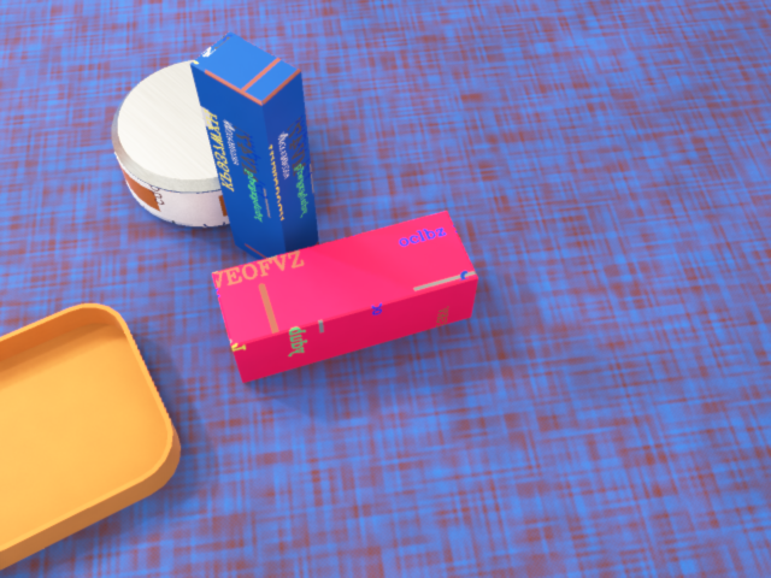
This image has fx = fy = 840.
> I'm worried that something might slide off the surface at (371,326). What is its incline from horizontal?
about 90 deg
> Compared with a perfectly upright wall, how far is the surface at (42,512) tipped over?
about 90 deg
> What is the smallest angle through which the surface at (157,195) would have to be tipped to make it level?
about 90 deg
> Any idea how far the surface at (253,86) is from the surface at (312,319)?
about 10 cm
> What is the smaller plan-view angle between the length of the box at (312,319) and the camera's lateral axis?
about 18 deg
